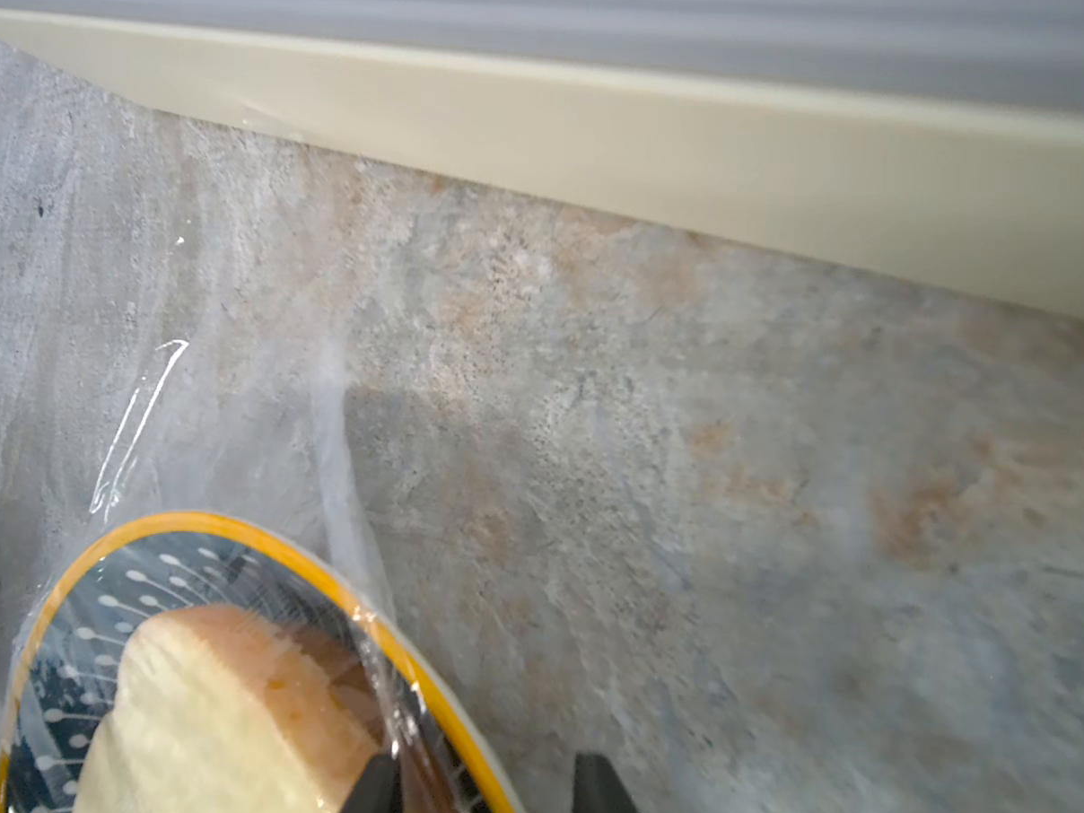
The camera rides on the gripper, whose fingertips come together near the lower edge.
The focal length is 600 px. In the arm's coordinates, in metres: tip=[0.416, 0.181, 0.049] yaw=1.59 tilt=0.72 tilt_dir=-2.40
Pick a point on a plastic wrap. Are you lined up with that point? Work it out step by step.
Plastic wrap: pixel (168, 799)
Spot straight below the gripper: (588, 713)
Gap right in the picture ≈ -0.075 m
Gap up in the picture ≈ -0.018 m
Picture right, in the arm's axes = (cos(yaw), sin(yaw)) = (cos(1.59), sin(1.59)) = (-0.019, 1.000)
Picture up, in the arm's axes = (-sin(yaw), cos(yaw)) = (-1.000, -0.019)
Move = gap right * picture right + gap up * picture up = -0.075 * (-0.019, 1.000) + (-0.018) * (-1.000, -0.019) = (0.019, -0.075) m
Goal = tip + move = (0.416, 0.181) + (0.019, -0.075) = (0.435, 0.106) m
Length of the move = sqrt(0.019^2 + (-0.075)^2) = 0.077 m
Lined up (within 0.02 m)? 0.077 >= 0.02, so no
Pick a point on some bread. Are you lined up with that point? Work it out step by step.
Bread: pixel (227, 755)
Spot straight below the gripper: (588, 713)
Gap right in the picture ≈ -0.056 m
Gap up in the picture ≈ -0.005 m
Picture right, in the arm's axes = (cos(yaw), sin(yaw)) = (cos(1.59), sin(1.59)) = (-0.019, 1.000)
Picture up, in the arm's axes = (-sin(yaw), cos(yaw)) = (-1.000, -0.019)
Move = gap right * picture right + gap up * picture up = -0.056 * (-0.019, 1.000) + (-0.005) * (-1.000, -0.019) = (0.006, -0.056) m
Goal = tip + move = (0.416, 0.181) + (0.006, -0.056) = (0.422, 0.125) m
Length of the move = sqrt(0.006^2 + (-0.056)^2) = 0.056 m
Lined up (within 0.02 m)? 0.056 >= 0.02, so no
